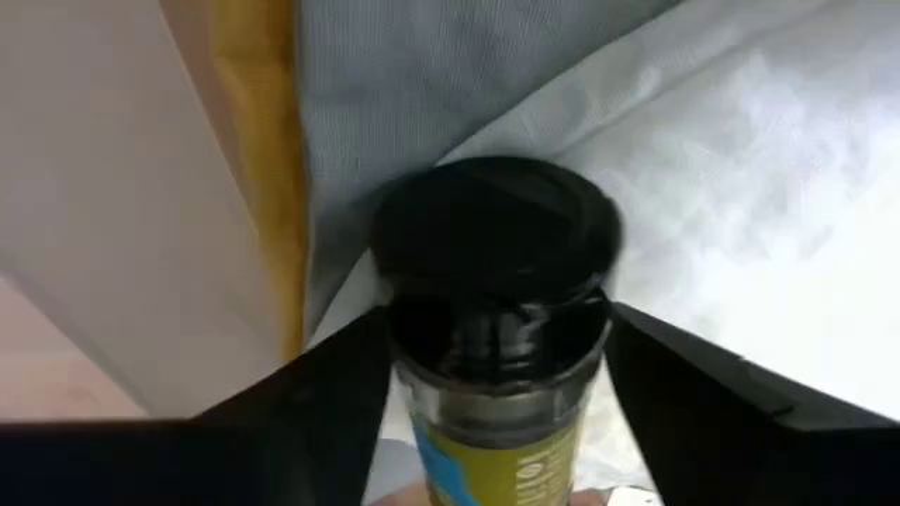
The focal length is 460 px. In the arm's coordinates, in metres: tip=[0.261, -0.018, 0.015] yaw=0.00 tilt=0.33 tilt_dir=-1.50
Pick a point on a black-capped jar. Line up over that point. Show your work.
Black-capped jar: at (495, 312)
Where the gripper would land: (492, 332)
Offset right in the image ≈ -0.004 m
Offset up in the image ≈ 0.029 m
Image right, in the arm's axes = (cos(yaw), sin(yaw)) = (cos(0.00), sin(0.00)) = (1.000, 0.000)
Image up, in the arm's axes = (-sin(yaw), cos(yaw)) = (0.000, 1.000)
Move = offset right · image right + offset up · image up = -0.004 · (1.000, 0.000) + 0.029 · (0.000, 1.000) = (-0.004, 0.029) m
Goal = tip + move = (0.261, -0.018) + (-0.004, 0.029) = (0.257, 0.011) m
Distance to move = √((-0.004)² + 0.029²) = 0.029 m
Lined up before moving (within 0.02 m)? 0.029 ≥ 0.02, so no
